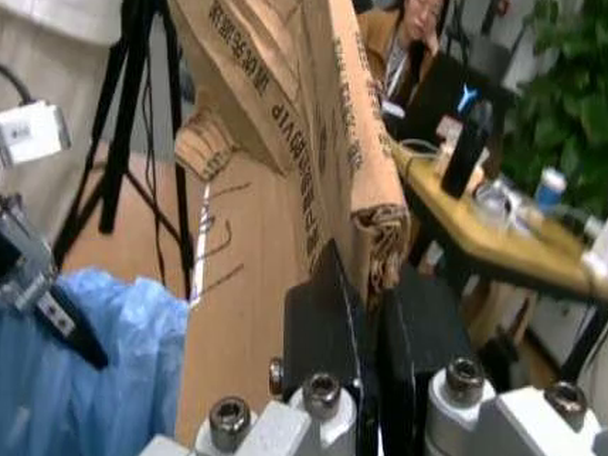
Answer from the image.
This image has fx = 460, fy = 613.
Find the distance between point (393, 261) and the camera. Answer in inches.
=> about 4.7 in
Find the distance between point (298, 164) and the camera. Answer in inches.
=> about 6.9 in
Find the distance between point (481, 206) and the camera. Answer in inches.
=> about 50.9 in
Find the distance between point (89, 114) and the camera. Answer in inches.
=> about 33.6 in
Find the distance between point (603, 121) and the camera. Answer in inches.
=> about 85.7 in
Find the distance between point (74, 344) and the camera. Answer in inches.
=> about 12.9 in
